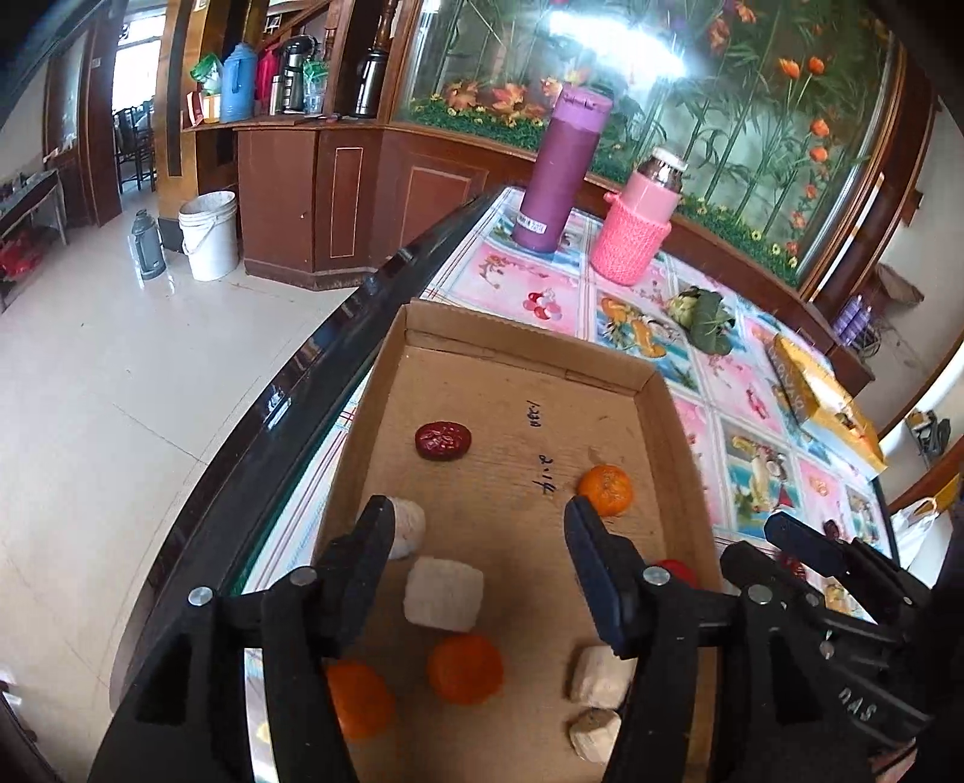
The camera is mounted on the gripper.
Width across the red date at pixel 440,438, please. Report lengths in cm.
Close to 2.2 centimeters.
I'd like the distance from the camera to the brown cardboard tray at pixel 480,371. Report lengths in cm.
Maybe 26.7 centimeters.
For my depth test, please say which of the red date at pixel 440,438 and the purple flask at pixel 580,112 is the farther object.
The purple flask is more distant.
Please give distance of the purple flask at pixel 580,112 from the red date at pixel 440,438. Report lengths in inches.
Roughly 14.7 inches in a straight line.
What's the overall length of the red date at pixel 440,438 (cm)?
My estimate is 3.1 centimeters.
